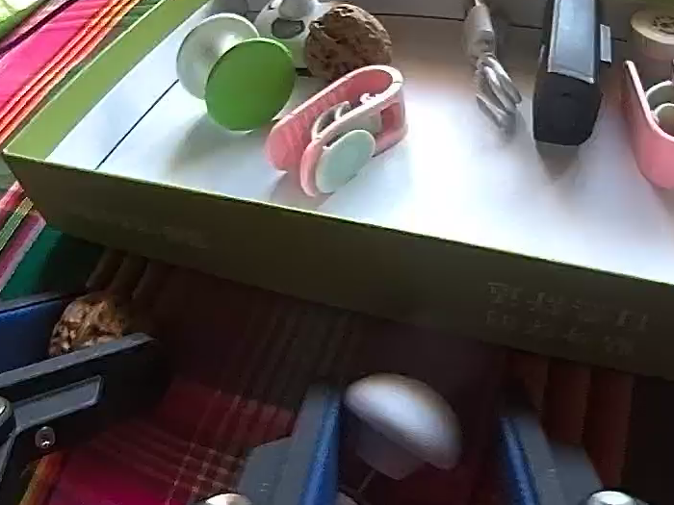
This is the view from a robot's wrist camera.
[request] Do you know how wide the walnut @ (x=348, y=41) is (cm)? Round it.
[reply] Roughly 3 centimeters.
